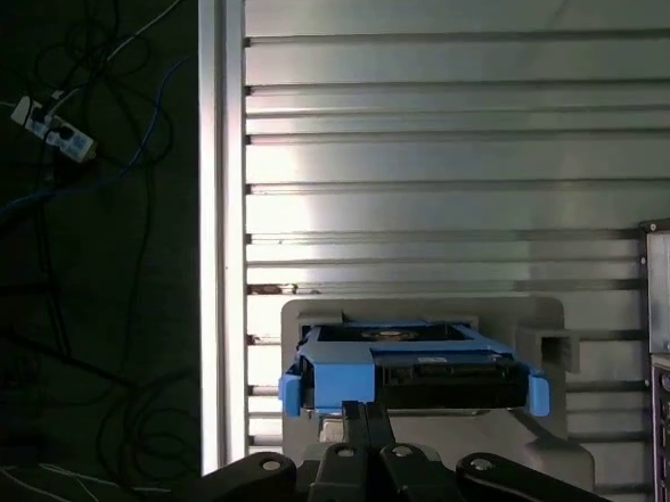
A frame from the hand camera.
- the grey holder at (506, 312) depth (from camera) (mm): 349
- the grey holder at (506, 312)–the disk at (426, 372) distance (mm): 174
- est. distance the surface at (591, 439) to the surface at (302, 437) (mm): 226
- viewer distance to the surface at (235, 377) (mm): 357
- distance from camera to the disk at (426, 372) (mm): 202
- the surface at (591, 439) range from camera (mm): 350
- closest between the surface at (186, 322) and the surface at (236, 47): surface at (236, 47)
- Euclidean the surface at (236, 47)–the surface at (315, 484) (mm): 349
